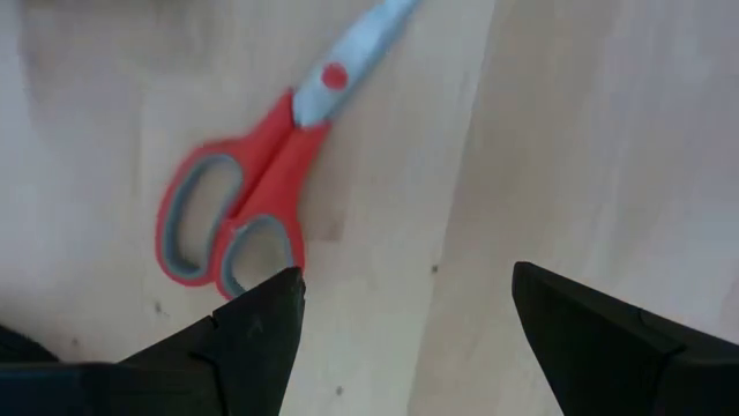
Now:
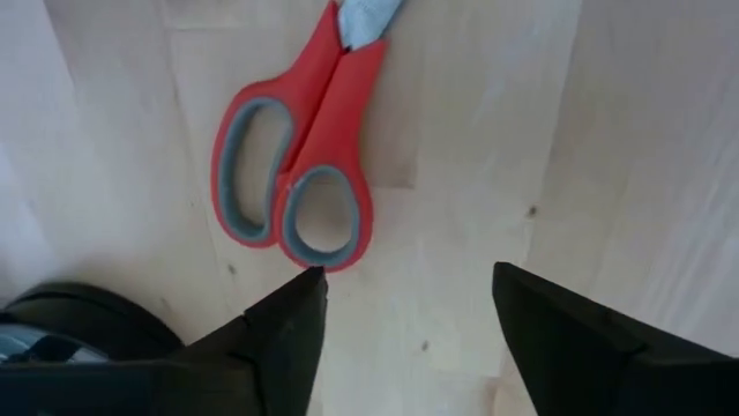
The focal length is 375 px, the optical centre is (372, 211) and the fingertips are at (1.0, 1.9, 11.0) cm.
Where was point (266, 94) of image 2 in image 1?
[221, 152]
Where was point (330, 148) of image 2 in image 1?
[275, 201]
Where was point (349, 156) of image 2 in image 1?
[290, 209]
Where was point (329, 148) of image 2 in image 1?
[273, 200]
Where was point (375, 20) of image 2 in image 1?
[323, 105]
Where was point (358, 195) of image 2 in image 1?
[293, 242]
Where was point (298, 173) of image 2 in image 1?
[243, 220]
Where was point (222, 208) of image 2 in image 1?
[163, 248]
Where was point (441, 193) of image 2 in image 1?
[363, 248]
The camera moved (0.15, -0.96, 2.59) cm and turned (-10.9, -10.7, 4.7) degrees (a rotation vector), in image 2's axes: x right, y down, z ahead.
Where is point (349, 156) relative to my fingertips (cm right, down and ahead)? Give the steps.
Match in image 1: (290, 209)
Lens distortion: small, but the shift is too small to rely on once the turn is undone
Depth by eye: about 13.0 cm
Right of the camera = (x - centre x) * depth / focal length = (349 - 372) * 13.0 / 375 = -0.8 cm
Down from the camera = (y - centre y) * depth / focal length = (156 - 211) * 13.0 / 375 = -1.9 cm
From the fingertips = (right, down, depth) - fingertips = (-0.8, -1.9, 13.0) - (1.0, 1.9, 11.0) = (-1.8, -3.8, 2.0) cm
Would the fingertips close on that exact spot? no
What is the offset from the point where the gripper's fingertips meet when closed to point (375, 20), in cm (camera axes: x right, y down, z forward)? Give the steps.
Match in image 1: (323, 105)
Lens distortion: small
Without the rotation = (323, 105) rotated by (10.9, 10.7, -4.7) degrees = (380, 26)
Parallax in y = 26 - 20 = 6 px, too small to triangulate
Depth by eye: about 11.3 cm
Right of the camera = (x - centre x) * depth / focal length = (375 - 372) * 11.3 / 375 = 0.1 cm
Down from the camera = (y - centre y) * depth / focal length = (20 - 211) * 11.3 / 375 = -5.8 cm
From the fingertips = (right, down, depth) - fingertips = (0.1, -5.8, 11.3) - (1.0, 1.9, 11.0) = (-0.9, -7.7, 0.3) cm
Would the fingertips close on that exact spot? no
